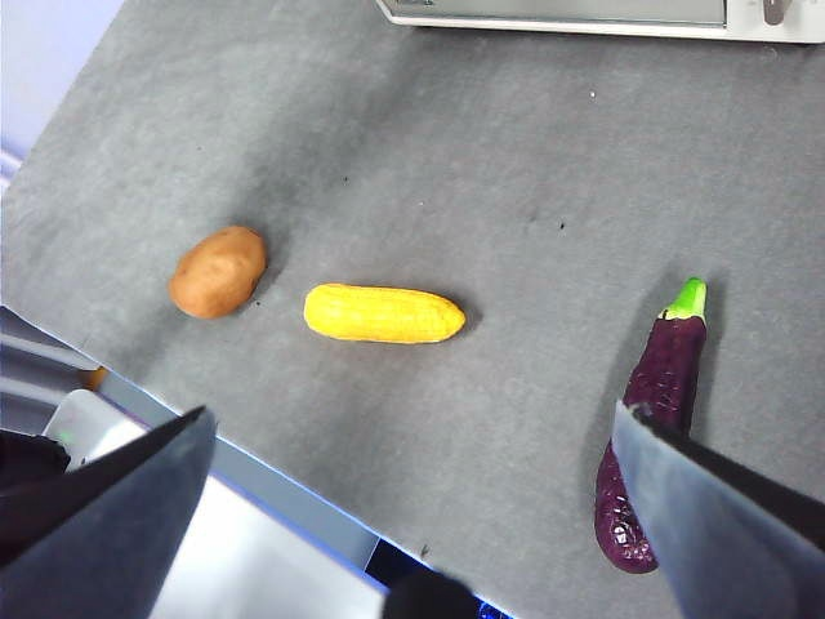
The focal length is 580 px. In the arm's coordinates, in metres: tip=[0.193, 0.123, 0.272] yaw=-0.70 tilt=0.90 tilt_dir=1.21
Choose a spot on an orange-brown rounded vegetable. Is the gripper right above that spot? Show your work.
Orange-brown rounded vegetable: pixel (219, 271)
Going straight down, the gripper lands at: (583, 533)
Error right in the picture ≈ -0.276 m
Error up in the picture ≈ 0.212 m
Picture right, in the arm's axes = (cos(yaw), sin(yaw)) = (cos(-0.70), sin(-0.70)) = (0.765, -0.644)
Picture up, in the arm's axes = (-sin(yaw), cos(yaw)) = (0.644, 0.765)
Move = error right · picture right + error up · picture up = -0.276 · (0.765, -0.644) + 0.212 · (0.644, 0.765) = (-0.075, 0.340) m
Goal = tip + move = (0.193, 0.123) + (-0.075, 0.340) = (0.118, 0.463) m
Distance to move = √((-0.075)² + 0.340²) = 0.348 m
Lined up (within 0.02 m)? 0.348 ≥ 0.02, so no
